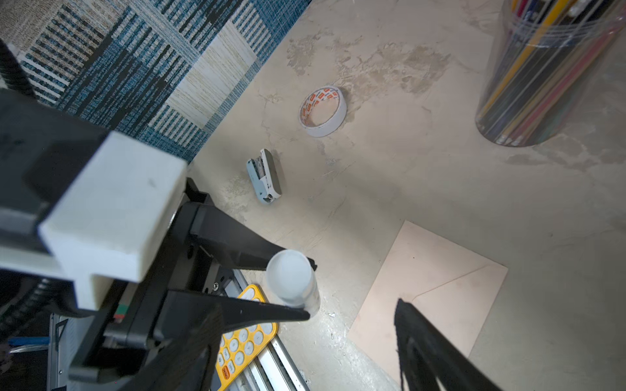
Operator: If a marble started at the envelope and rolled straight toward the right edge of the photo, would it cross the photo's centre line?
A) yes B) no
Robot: B) no
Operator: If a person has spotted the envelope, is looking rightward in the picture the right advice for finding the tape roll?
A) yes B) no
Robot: B) no
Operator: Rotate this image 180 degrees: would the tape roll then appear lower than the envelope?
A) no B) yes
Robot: B) yes
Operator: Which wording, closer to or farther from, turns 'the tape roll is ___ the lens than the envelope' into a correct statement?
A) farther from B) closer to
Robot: A) farther from
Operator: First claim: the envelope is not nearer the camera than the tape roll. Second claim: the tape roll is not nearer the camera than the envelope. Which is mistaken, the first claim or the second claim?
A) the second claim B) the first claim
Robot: B) the first claim
